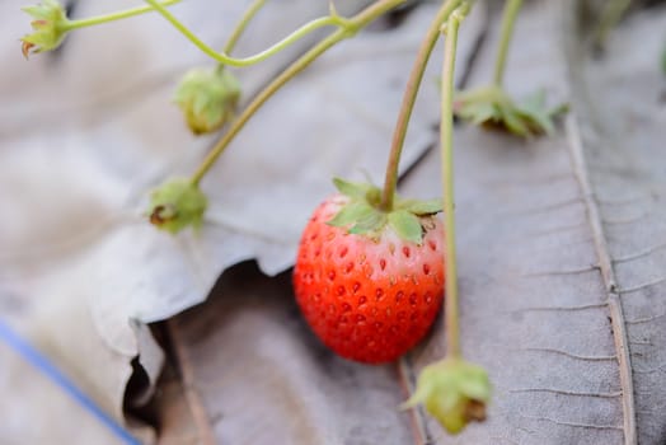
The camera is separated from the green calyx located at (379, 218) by 23.5 centimeters.
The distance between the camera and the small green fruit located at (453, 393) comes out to 19.6 centimeters.
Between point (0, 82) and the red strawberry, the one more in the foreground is the red strawberry.
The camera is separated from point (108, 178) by 28.5 centimeters.
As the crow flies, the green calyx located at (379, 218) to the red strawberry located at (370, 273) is 1.1 centimeters.
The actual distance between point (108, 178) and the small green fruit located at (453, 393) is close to 12.0 centimeters.
